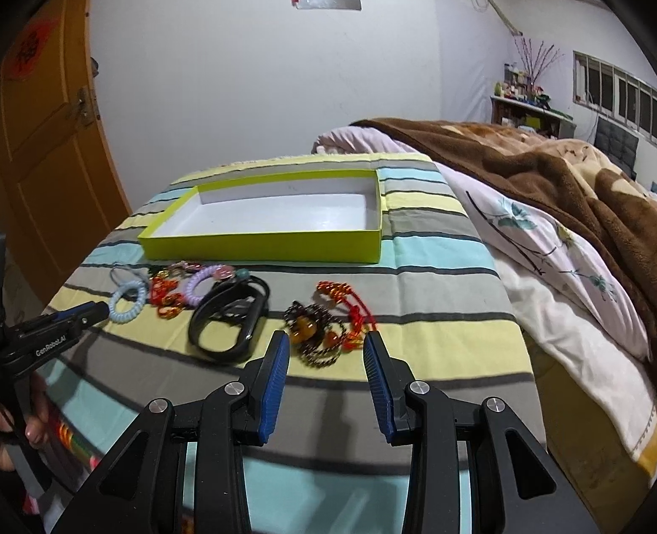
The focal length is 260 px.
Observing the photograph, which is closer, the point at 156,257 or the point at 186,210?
the point at 156,257

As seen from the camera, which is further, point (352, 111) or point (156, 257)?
point (352, 111)

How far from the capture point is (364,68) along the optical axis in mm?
1203

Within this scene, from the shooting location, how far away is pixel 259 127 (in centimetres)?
122.6

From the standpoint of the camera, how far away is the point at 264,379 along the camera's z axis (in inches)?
3.18

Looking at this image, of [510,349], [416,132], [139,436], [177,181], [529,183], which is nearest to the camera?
[139,436]

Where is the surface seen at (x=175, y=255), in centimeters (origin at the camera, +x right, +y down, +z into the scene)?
(-17.3, -1.4, 25.8)

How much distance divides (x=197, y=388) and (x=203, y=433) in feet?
0.364

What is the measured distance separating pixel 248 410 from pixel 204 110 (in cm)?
144.1

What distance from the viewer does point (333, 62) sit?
112.6 centimetres

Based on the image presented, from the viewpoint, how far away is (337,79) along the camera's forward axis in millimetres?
1200

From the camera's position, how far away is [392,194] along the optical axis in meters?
0.326

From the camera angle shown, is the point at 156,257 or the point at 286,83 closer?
the point at 156,257

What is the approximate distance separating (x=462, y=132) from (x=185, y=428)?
38.37 inches

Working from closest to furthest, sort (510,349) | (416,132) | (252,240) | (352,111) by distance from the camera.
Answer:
(510,349)
(252,240)
(416,132)
(352,111)

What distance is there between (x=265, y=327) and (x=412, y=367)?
108 millimetres

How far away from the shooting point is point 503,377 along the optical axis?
0.419ft

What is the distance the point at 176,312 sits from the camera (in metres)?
0.197

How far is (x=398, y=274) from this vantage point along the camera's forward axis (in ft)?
0.699

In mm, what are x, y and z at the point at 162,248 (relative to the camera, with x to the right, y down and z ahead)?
(-191, -23, 255)

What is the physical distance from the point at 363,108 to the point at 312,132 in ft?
1.186

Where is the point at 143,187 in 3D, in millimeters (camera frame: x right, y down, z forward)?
(-1043, -456, 1141)

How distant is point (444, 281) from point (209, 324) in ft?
0.637
